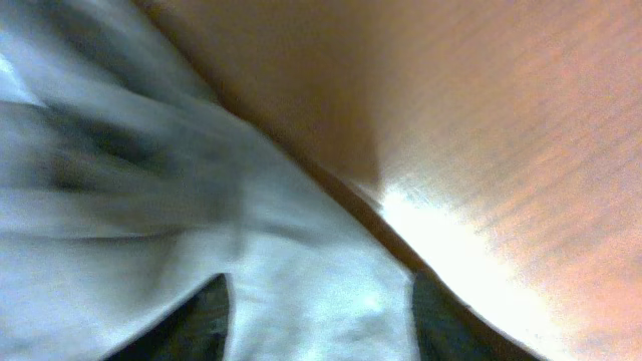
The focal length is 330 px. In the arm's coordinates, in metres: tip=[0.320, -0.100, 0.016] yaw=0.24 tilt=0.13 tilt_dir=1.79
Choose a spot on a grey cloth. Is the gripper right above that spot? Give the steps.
Grey cloth: pixel (156, 200)
Going straight down, the gripper lands at: (317, 248)
Offset right in the image ≈ -0.059 m
Offset up in the image ≈ 0.019 m
Image right, in the arm's axes = (cos(yaw), sin(yaw)) = (cos(0.24), sin(0.24)) = (0.971, 0.238)
Image up, in the arm's axes = (-sin(yaw), cos(yaw)) = (-0.238, 0.971)
Move = offset right × image right + offset up × image up = -0.059 × (0.971, 0.238) + 0.019 × (-0.238, 0.971) = (-0.062, 0.004) m
Goal = tip + move = (0.320, -0.100) + (-0.062, 0.004) = (0.258, -0.096) m
Distance to move = √((-0.062)² + 0.004²) = 0.062 m
Lined up (within 0.02 m)? 0.062 ≥ 0.02, so no
